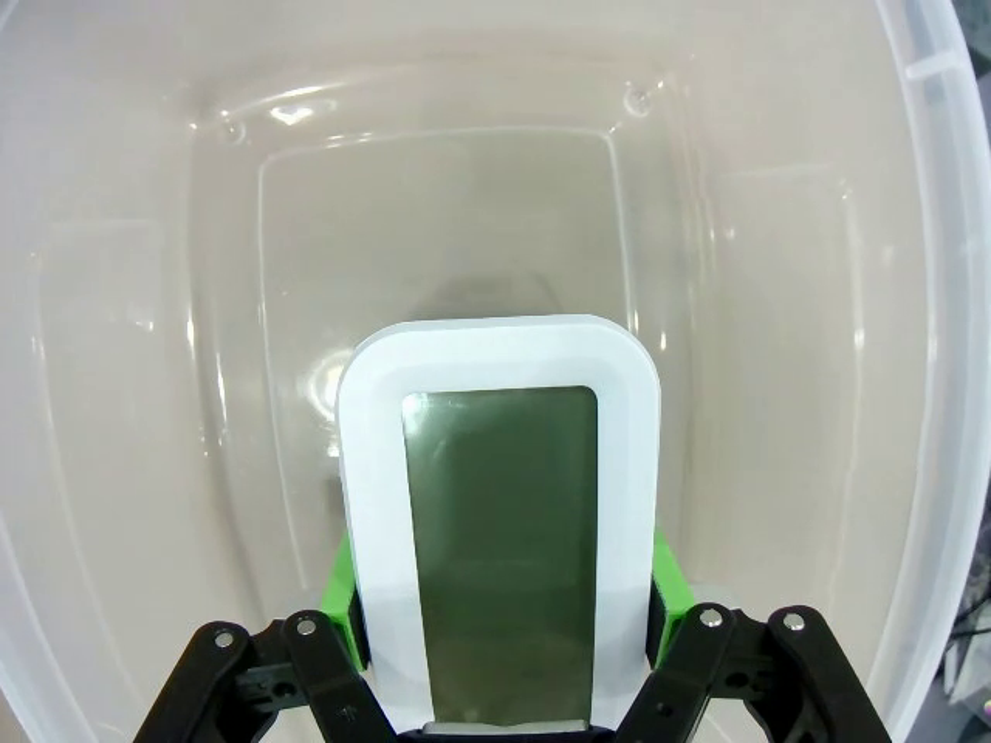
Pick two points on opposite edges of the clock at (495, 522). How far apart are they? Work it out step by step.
Actual span ≈ 6.1 cm
Edges: (349, 526), (654, 519)
Span in pixels = √((654 − 349)² + (526 − 519)²) = 305 px
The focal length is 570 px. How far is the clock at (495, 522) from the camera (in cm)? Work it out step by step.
Distance from the camera = focal length × actual span ÷ span in pixels = 570 × 6.1 ÷ 305 = 11.4 cm
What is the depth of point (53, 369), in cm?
16.5
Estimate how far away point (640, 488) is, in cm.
10.8
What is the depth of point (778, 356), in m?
0.162
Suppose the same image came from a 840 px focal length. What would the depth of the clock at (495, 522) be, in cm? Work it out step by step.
Distance from the camera = focal length × actual span ÷ span in pixels = 840 × 6.1 ÷ 305 = 16.8 cm
